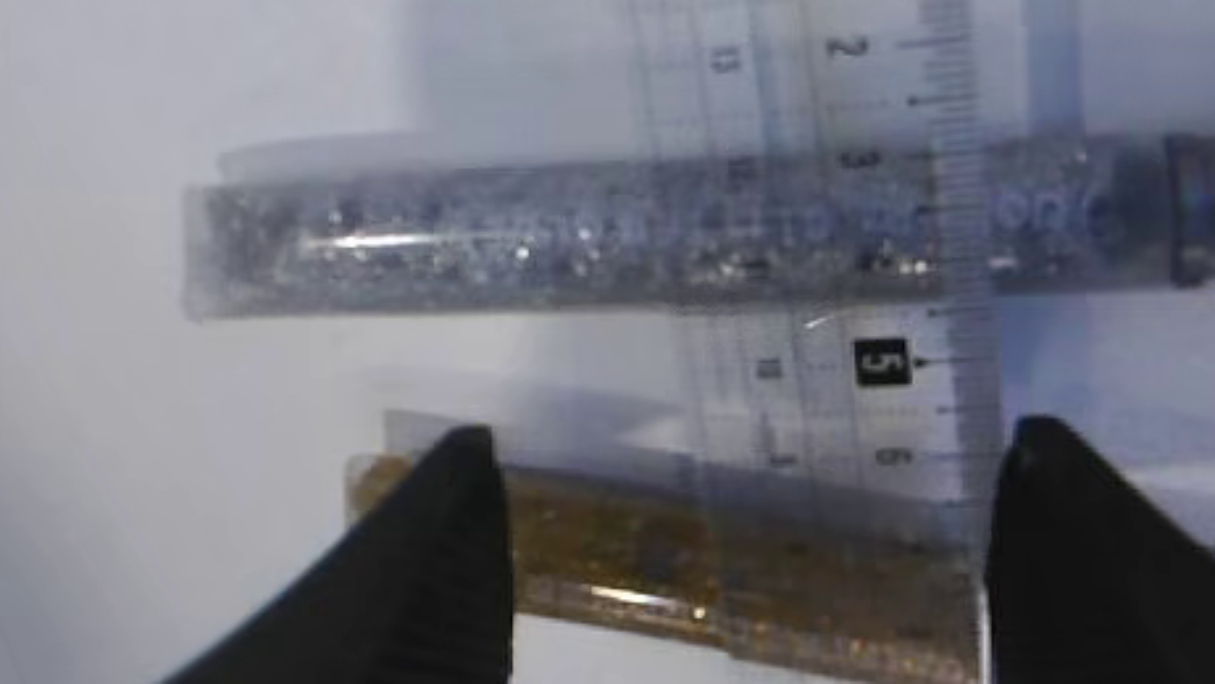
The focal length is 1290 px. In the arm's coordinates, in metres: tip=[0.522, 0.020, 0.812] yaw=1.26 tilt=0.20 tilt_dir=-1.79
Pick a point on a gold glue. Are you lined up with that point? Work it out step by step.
Gold glue: pixel (724, 566)
Where the gripper would land: (765, 376)
Offset right in the picture ~ -0.004 m
Offset up in the picture ~ -0.021 m
Picture right, in the arm's axes = (cos(yaw), sin(yaw)) = (cos(1.26), sin(1.26)) = (0.306, 0.952)
Picture up, in the arm's axes = (-sin(yaw), cos(yaw)) = (-0.952, 0.306)
Move = offset right * picture right + offset up * picture up = -0.004 * (0.306, 0.952) + (-0.021) * (-0.952, 0.306) = (0.019, -0.010) m
New position = tip + move = (0.522, 0.020) + (0.019, -0.010) = (0.541, 0.010) m
Distance to move = sqrt(0.019**2 + (-0.010)**2) = 0.021 m
Lined up (within 0.02 m)? 0.021 >= 0.02, so no
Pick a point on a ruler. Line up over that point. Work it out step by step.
Ruler: pixel (895, 264)
Where the gripper would land: (765, 376)
Offset right in the picture ~ 0.013 m
Offset up in the picture ~ 0.016 m
Picture right, in the arm's axes = (cos(yaw), sin(yaw)) = (cos(1.26), sin(1.26)) = (0.306, 0.952)
Picture up, in the arm's axes = (-sin(yaw), cos(yaw)) = (-0.952, 0.306)
Move = offset right * picture right + offset up * picture up = 0.013 * (0.306, 0.952) + 0.016 * (-0.952, 0.306) = (-0.011, 0.017) m
New position = tip + move = (0.522, 0.020) + (-0.011, 0.017) = (0.511, 0.037) m
Distance to move = sqrt((-0.011)**2 + 0.017**2) = 0.02025 m
Lined up to begin with (within 0.02 m)? 0.02025 >= 0.02, so no
